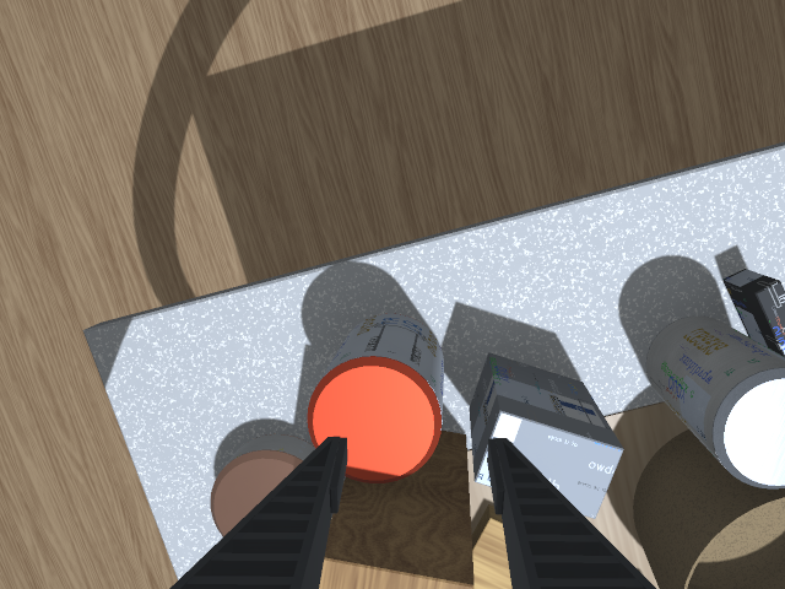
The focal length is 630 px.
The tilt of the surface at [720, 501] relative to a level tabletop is 88 degrees.
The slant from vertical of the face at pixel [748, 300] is 0 degrees.
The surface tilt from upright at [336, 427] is 90 degrees.
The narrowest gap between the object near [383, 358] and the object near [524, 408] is 2.5 cm.
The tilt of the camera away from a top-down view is 13 degrees.
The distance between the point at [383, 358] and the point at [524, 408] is 8.4 cm.
